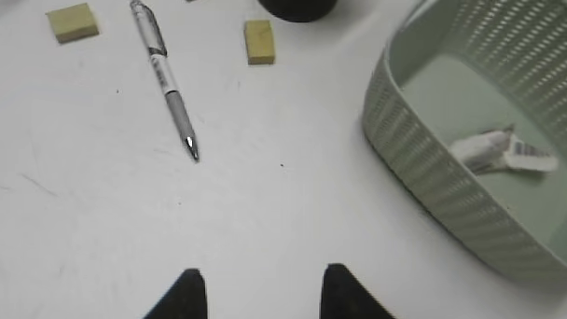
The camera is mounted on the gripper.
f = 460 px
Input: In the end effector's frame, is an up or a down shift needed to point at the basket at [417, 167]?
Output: Down.
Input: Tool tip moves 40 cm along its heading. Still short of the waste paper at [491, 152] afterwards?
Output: Nope.
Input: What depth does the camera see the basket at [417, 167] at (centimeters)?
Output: 31.4 cm.
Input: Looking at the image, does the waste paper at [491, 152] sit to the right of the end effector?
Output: Yep.
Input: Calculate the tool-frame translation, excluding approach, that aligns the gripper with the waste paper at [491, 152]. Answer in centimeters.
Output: Right 17.5 cm, then down 3.4 cm.
